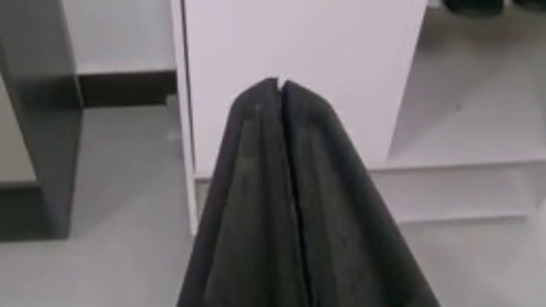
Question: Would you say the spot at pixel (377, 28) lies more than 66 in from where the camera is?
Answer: No.

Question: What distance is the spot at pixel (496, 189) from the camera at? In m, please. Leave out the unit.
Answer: 1.103

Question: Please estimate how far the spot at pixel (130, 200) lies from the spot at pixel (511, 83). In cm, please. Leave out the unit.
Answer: 61.1

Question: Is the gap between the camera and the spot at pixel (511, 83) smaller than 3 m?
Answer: Yes.

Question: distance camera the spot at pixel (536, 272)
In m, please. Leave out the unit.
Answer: 1.050

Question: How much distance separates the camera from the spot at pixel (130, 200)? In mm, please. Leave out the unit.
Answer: 1084

